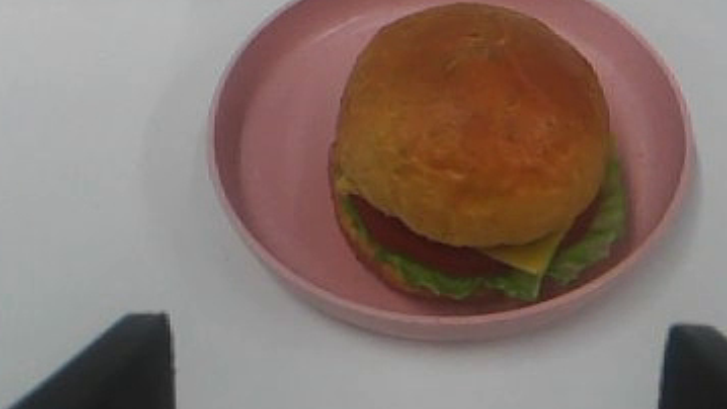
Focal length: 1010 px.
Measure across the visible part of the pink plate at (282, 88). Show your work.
Real span: about 19.5 cm
Edges: (211, 150), (691, 150)
Span in the image = 691 - 211 = 480 px
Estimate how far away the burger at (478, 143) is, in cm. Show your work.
Real span: about 11.0 cm
Edges: (478, 5), (478, 300)
Span in the image = 300 - 5 = 295 px
Depth = focal length * real span / span in the image = 1010 * 11.0 / 295 = 37.7 cm
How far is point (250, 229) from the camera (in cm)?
40.0
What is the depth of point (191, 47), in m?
0.493
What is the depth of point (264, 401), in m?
0.368
